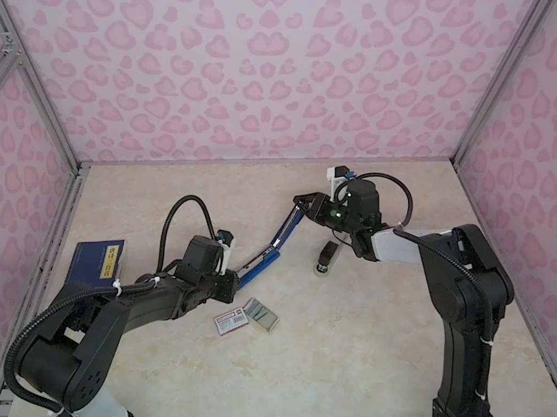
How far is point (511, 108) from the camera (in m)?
1.04
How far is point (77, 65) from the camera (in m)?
1.01
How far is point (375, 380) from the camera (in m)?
0.83
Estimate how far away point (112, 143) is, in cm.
120.2
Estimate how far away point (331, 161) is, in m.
1.25
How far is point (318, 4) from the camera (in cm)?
91.2
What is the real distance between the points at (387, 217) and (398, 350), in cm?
36.3
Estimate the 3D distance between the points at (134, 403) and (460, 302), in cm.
63.8
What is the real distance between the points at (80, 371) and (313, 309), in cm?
59.4
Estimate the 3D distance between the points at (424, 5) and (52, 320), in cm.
97.0
